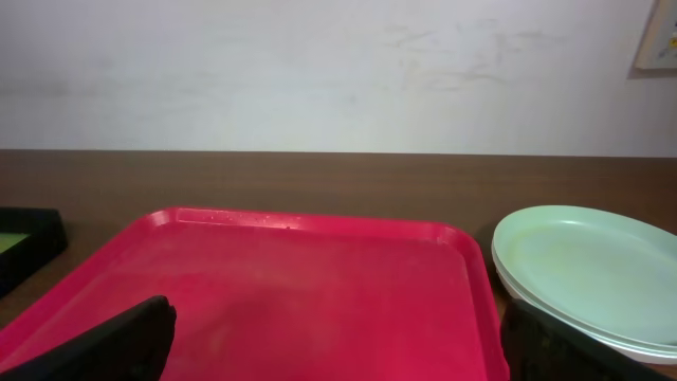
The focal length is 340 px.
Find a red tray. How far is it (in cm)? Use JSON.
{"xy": [318, 297], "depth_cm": 32.7}
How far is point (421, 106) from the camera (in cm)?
58.3
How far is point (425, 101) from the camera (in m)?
0.58
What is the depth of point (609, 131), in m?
0.56
